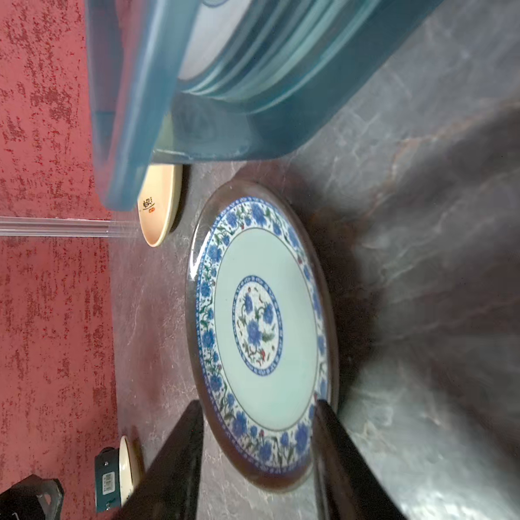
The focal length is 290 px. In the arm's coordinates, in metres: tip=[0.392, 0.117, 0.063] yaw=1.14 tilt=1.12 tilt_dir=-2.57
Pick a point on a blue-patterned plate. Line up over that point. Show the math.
Blue-patterned plate: at (259, 315)
Going straight down, the gripper lands at: (328, 394)
Gap right in the picture ~ -0.057 m
Gap up in the picture ~ 0.020 m
Picture right, in the arm's axes = (cos(yaw), sin(yaw)) = (cos(1.14), sin(1.14)) = (0.418, 0.909)
Picture up, in the arm's axes = (-sin(yaw), cos(yaw)) = (-0.909, 0.418)
Move = gap right * picture right + gap up * picture up = -0.057 * (0.418, 0.909) + 0.020 * (-0.909, 0.418) = (-0.042, -0.043) m
Goal = tip + move = (0.392, 0.117) + (-0.042, -0.043) = (0.350, 0.074) m
Length of the move = sqrt((-0.042)**2 + (-0.043)**2) = 0.060 m
Lined up before the move (within 0.02 m)? 0.060 >= 0.02, so no
